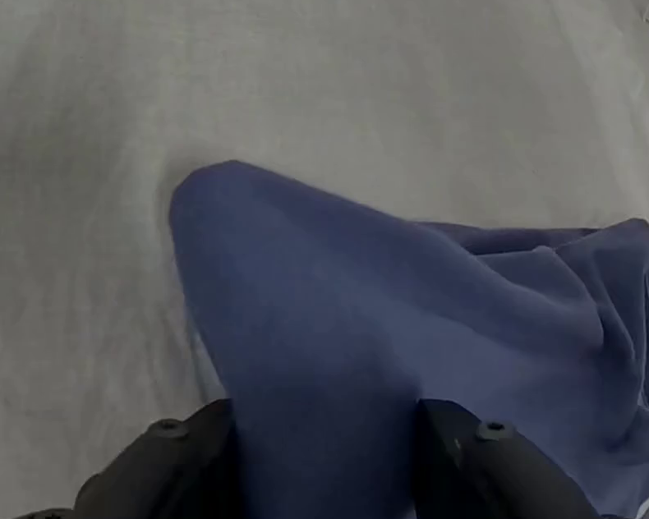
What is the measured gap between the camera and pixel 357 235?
132 mm

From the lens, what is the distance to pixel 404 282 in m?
0.135

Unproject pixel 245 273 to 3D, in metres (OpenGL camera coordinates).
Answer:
(-0.020, -0.004, -0.119)

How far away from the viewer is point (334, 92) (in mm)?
179

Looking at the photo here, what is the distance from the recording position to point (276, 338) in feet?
0.384

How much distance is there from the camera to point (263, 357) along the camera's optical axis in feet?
0.380

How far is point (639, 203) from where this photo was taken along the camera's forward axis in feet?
1.088

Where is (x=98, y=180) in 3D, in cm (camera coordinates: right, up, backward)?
(-6.3, 2.1, -11.9)

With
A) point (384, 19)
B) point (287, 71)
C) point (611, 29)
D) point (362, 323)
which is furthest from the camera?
point (611, 29)

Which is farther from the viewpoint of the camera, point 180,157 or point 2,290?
point 180,157

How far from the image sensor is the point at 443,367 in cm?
13.6

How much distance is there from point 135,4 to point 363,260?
0.392 feet

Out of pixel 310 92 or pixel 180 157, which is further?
pixel 310 92

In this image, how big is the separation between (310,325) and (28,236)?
3.02 inches

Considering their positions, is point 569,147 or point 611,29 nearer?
point 569,147

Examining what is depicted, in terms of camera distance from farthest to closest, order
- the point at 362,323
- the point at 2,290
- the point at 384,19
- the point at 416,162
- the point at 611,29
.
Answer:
the point at 611,29 → the point at 384,19 → the point at 416,162 → the point at 362,323 → the point at 2,290

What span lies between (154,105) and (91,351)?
7.7 cm

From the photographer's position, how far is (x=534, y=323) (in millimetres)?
151

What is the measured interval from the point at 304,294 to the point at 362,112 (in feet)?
0.313

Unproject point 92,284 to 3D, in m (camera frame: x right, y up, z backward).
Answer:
(-0.059, -0.008, -0.110)

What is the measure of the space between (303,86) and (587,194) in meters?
0.216

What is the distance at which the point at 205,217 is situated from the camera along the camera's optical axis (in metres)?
0.121
